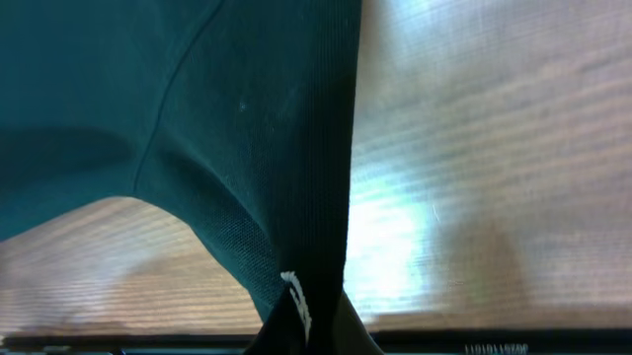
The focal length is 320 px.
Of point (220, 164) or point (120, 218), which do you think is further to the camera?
point (120, 218)

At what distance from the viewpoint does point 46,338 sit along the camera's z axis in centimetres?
43.9

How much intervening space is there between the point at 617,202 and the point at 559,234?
0.126 feet

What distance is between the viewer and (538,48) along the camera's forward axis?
18.8cm

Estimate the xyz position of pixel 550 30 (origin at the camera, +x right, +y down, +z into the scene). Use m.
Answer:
(0.137, -0.084, 0.183)

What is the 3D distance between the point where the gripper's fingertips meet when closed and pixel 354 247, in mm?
180

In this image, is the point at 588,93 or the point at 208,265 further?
the point at 208,265

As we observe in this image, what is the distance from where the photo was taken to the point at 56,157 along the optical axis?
0.30 m

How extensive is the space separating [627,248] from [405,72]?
0.19 m

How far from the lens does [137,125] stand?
275mm

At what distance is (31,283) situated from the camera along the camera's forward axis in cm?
40.6

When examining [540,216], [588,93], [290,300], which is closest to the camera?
[290,300]

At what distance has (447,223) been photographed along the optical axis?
24.2cm

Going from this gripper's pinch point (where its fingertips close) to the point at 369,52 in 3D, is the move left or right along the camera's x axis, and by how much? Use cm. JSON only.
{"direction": "right", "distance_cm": 3.8}

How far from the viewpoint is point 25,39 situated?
266 mm

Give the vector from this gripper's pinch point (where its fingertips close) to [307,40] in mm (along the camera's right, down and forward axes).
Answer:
(-3, -122, 111)

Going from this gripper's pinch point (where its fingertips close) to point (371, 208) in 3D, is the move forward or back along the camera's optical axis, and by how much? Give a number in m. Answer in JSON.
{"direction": "forward", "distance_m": 0.158}

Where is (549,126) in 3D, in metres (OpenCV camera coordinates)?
(0.150, -0.031, 0.201)

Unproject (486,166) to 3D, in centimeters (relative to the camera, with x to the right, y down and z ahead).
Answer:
(11.9, -0.7, 22.0)

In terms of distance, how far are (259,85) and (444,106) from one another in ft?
0.42

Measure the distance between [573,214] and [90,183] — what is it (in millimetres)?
402

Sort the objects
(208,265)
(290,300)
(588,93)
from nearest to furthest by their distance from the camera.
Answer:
(290,300)
(588,93)
(208,265)

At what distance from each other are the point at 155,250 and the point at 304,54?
0.25 m

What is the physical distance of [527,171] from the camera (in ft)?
0.70

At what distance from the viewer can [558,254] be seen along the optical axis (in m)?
0.23

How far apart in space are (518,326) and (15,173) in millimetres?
482
